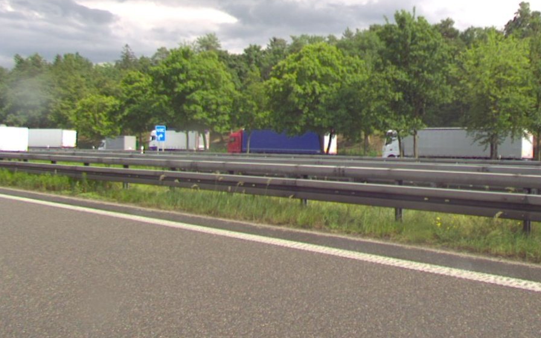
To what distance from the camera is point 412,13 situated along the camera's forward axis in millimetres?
45448

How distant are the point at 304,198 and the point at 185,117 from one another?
54.7 m

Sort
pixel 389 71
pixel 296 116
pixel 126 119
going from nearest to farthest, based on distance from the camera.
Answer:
1. pixel 389 71
2. pixel 296 116
3. pixel 126 119

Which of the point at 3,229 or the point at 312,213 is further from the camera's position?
the point at 3,229

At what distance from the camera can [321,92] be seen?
49.1 meters

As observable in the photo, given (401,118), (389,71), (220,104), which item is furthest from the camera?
(220,104)

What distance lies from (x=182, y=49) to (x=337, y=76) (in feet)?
65.2

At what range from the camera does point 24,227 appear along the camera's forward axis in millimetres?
10357

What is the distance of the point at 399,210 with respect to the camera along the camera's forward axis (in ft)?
27.8

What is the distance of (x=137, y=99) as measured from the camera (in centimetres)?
6785

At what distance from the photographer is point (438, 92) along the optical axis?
156 feet

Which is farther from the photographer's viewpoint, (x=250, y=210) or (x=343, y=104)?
(x=343, y=104)

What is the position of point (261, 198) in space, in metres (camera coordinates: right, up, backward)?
(-0.13, -0.49, -10.79)

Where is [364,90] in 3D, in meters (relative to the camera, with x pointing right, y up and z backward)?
(7.29, 5.88, -45.68)

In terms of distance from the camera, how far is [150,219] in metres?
10.7

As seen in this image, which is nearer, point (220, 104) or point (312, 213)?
point (312, 213)

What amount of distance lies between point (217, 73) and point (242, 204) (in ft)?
172

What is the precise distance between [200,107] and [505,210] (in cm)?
5511

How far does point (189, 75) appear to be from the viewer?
201ft

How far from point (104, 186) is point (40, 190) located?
7.33 ft

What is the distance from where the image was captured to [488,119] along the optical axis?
4493 cm

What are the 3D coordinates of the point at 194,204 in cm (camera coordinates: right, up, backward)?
(-135, -61, -1141)

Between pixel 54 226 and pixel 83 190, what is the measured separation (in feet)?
16.2
